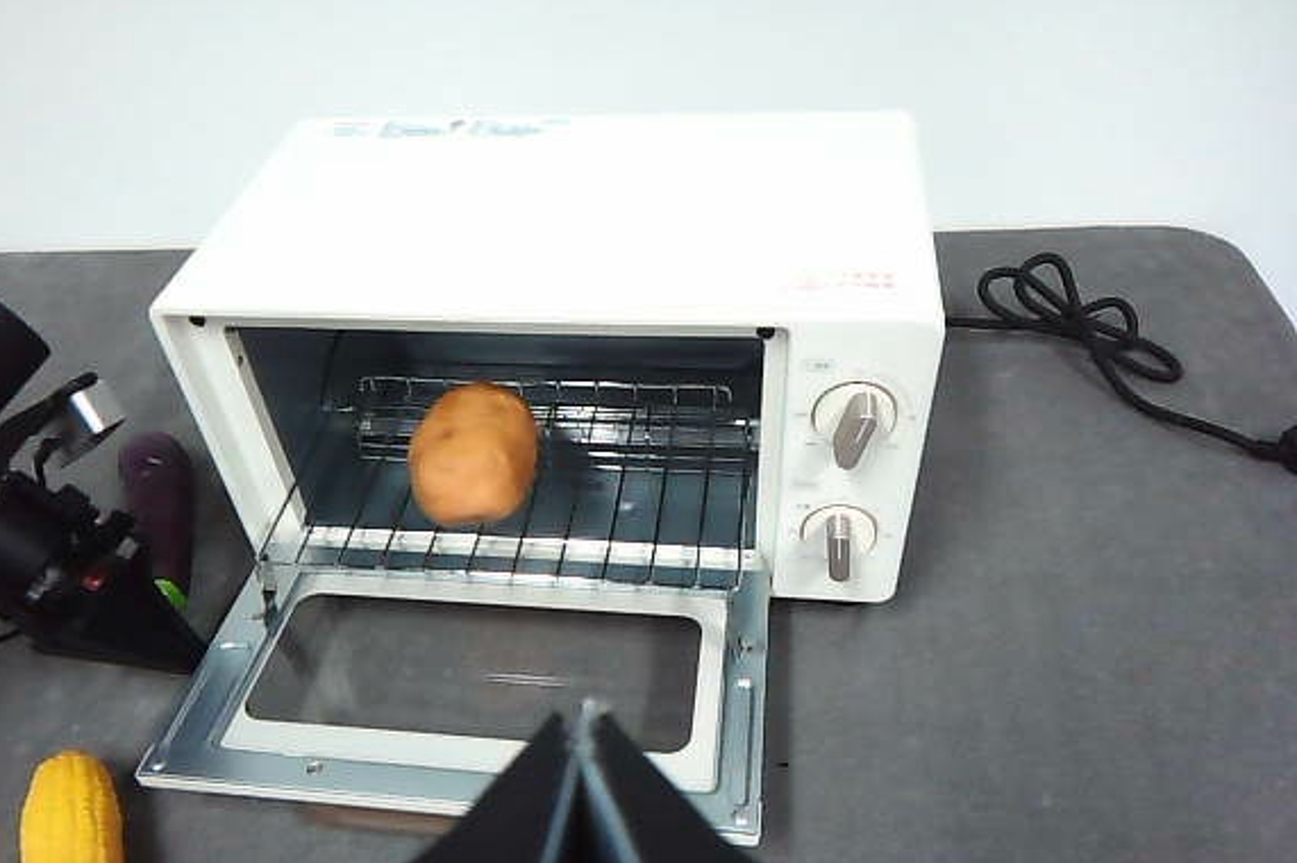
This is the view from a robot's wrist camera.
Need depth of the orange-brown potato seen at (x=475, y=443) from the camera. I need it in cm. 50.4 centimeters or so.
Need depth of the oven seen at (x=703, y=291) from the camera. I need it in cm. 45.2 centimeters or so.
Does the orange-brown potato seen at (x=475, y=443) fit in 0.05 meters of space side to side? no
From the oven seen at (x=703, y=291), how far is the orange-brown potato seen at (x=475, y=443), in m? It comes to 0.133 meters.
